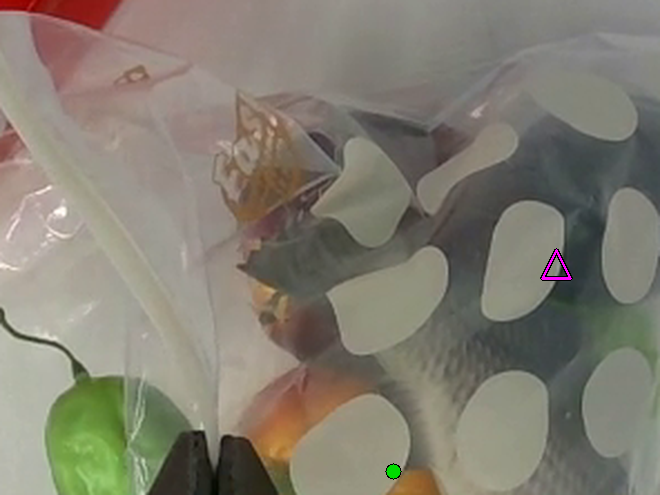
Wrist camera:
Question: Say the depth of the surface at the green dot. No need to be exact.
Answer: 22 cm

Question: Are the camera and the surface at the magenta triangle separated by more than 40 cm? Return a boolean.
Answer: false

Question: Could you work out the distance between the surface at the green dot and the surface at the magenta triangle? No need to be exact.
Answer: 7 cm

